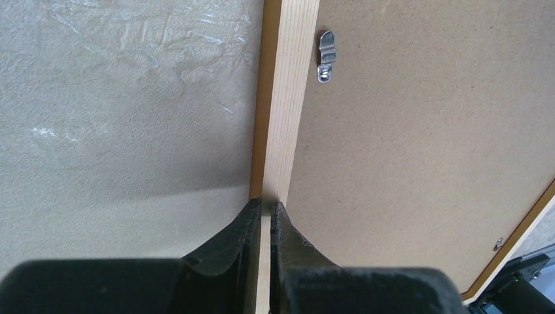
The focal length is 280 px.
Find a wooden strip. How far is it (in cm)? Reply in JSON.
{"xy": [478, 288], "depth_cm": 37.6}
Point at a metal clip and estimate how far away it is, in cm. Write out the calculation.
Position in the image: (328, 52)
Edge pixels: (324, 83), (329, 30)
Apparent size = sqrt((329 - 324)^2 + (83 - 30)^2) = 53 px
Physical size ≈ 2.3 cm
Depth = focal length * physical size / apparent size = 280 * 2.3 / 53 = 12.2 cm
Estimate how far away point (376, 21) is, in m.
0.127
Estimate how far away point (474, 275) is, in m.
0.365
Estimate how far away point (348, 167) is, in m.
0.173
